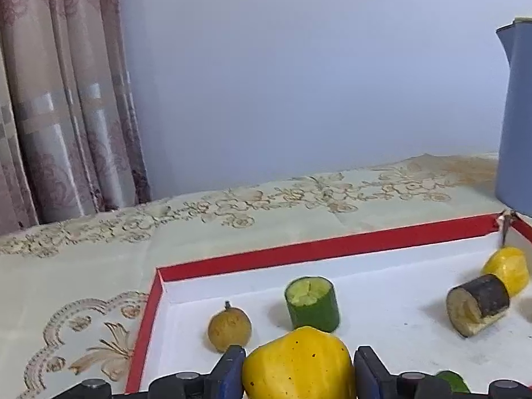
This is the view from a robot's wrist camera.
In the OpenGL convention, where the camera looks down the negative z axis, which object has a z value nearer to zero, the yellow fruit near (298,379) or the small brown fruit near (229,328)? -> the yellow fruit
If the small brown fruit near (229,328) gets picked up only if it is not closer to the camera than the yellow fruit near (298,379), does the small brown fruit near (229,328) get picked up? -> yes
